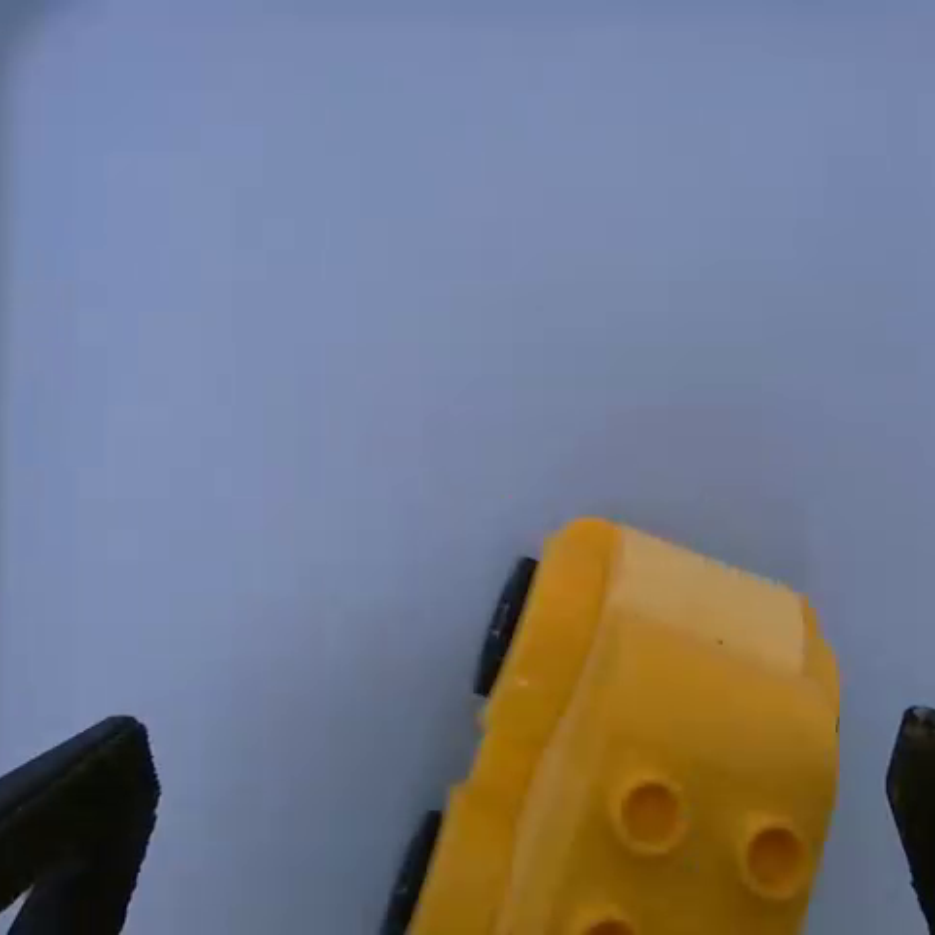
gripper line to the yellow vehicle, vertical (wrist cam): 3 mm down
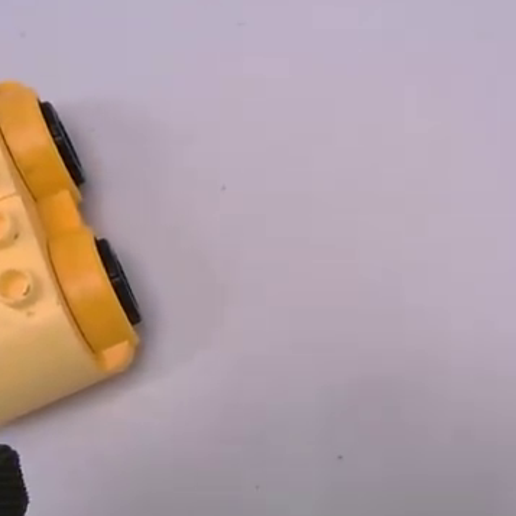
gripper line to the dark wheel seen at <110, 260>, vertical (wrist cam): 9 mm up
